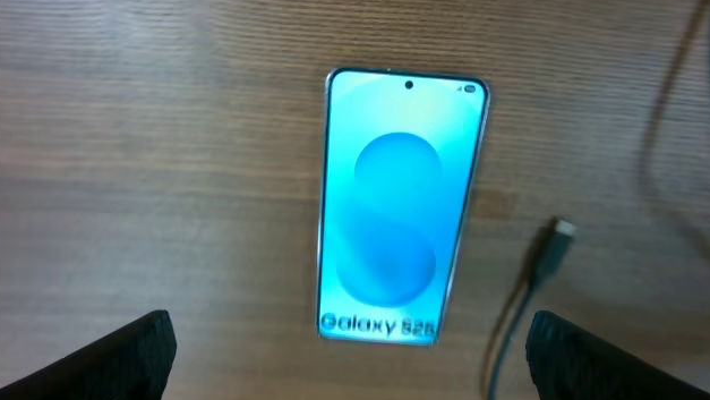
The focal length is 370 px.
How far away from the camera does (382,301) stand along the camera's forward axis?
0.201m

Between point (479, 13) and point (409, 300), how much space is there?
5.65 inches

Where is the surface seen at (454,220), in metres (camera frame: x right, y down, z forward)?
(0.049, 0.010, 0.181)

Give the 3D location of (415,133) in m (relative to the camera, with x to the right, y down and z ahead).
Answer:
(0.027, -0.030, 0.166)

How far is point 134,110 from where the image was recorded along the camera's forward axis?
0.170 meters

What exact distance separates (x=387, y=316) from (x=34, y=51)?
0.693 feet

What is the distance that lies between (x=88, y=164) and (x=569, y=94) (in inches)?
9.16

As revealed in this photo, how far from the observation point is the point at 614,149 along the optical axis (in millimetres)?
178

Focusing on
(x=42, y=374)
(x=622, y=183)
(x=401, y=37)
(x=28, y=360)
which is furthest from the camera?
(x=28, y=360)

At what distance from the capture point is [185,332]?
217 mm

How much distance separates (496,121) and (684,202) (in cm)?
11.2

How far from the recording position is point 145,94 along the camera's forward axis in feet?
0.550

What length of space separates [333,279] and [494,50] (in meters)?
0.135

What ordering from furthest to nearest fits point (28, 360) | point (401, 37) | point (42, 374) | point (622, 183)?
point (28, 360)
point (622, 183)
point (401, 37)
point (42, 374)

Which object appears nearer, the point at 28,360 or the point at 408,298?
the point at 408,298

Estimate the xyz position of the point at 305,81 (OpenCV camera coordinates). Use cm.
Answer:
(-2.2, -5.4, 16.6)

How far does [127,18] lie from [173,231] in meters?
0.101

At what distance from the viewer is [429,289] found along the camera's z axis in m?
0.197

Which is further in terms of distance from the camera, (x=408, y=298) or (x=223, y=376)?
(x=223, y=376)

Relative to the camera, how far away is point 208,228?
0.192 m

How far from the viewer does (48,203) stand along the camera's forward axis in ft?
0.613

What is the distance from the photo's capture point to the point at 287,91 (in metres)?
0.167

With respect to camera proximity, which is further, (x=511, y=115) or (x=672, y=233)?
(x=672, y=233)
